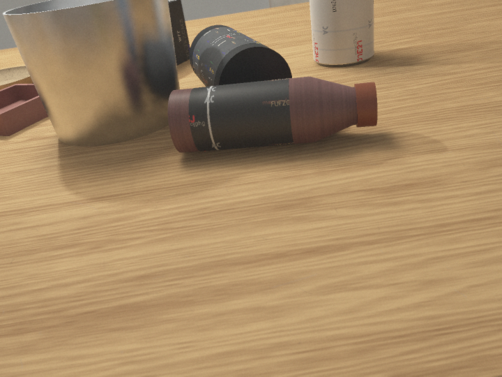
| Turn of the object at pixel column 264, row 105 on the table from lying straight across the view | 7° |
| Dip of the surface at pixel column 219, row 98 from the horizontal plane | 36° |
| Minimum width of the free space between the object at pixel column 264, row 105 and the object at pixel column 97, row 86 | 40 millimeters |
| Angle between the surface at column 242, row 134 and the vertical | 14° |
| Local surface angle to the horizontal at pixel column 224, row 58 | 40° |
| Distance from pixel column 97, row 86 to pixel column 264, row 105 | 139 millimeters |
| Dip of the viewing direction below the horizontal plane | 28° |
